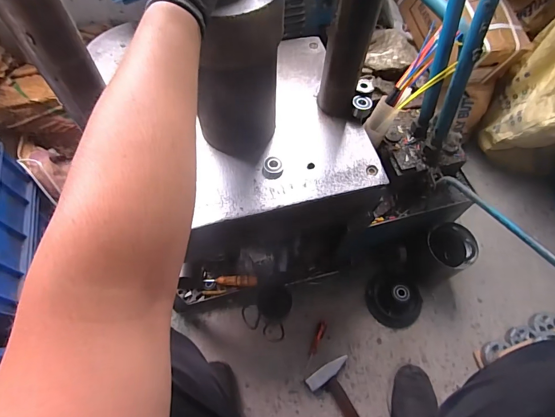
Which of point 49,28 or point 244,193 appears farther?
point 244,193

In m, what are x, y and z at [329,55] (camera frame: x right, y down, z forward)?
(0.082, -0.243, 0.548)

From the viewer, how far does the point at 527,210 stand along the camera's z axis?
1091 mm

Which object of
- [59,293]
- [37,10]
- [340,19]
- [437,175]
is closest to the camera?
[59,293]

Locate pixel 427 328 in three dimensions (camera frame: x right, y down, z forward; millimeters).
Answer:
(401, 318, 919)

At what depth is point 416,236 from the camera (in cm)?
86.4

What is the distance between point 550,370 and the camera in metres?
0.406

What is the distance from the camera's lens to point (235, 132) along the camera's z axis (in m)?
0.540

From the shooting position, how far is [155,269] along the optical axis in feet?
0.728

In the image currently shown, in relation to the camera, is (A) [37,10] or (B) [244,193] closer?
(A) [37,10]

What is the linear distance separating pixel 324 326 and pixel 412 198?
15.24 inches

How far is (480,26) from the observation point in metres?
0.491

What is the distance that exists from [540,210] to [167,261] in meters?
1.247

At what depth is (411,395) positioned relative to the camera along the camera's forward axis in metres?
0.792

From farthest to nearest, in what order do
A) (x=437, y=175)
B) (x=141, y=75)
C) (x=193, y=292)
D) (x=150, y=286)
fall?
(x=193, y=292) > (x=437, y=175) > (x=141, y=75) > (x=150, y=286)

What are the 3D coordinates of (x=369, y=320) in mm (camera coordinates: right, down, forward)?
(244, 296, 912)

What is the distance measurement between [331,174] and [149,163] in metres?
0.394

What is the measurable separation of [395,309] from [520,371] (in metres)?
0.493

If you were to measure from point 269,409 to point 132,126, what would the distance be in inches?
31.22

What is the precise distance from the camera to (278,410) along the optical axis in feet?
2.689

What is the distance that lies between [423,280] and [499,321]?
23.8cm

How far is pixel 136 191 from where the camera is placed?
0.703 feet

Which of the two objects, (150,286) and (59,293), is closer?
(59,293)
